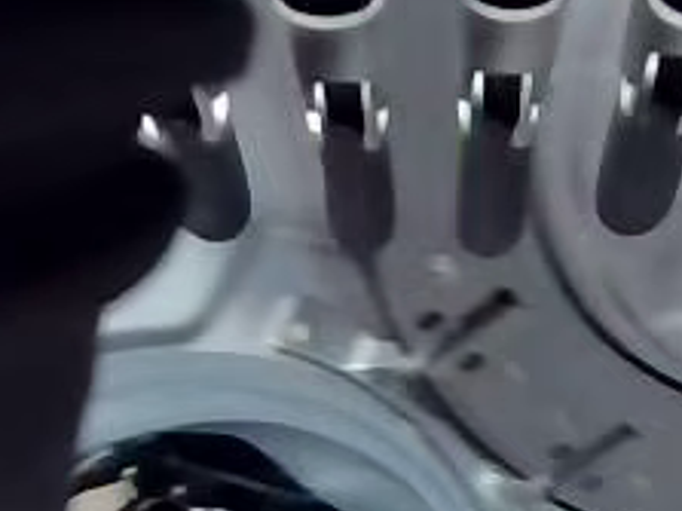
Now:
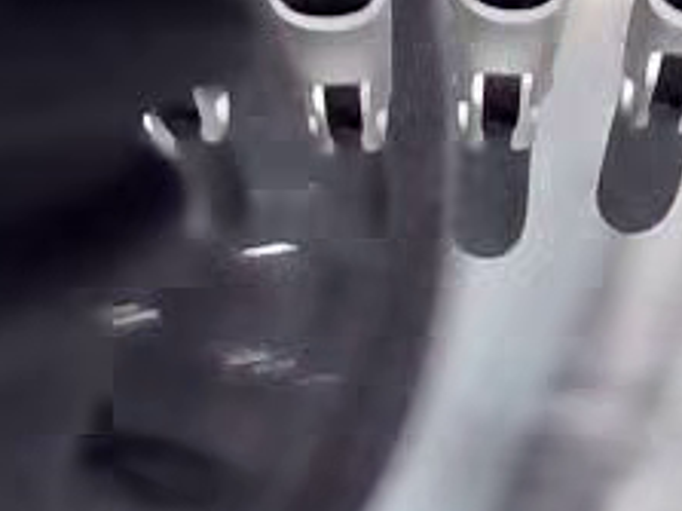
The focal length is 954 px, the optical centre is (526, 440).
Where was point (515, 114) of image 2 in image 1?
on the gripper
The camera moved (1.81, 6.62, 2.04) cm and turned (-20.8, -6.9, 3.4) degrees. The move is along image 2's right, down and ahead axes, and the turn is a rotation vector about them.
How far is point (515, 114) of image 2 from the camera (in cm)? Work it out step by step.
Same point in image 1: it moves with the camera, so can't triangulate
Depth ≈ 16.0 cm
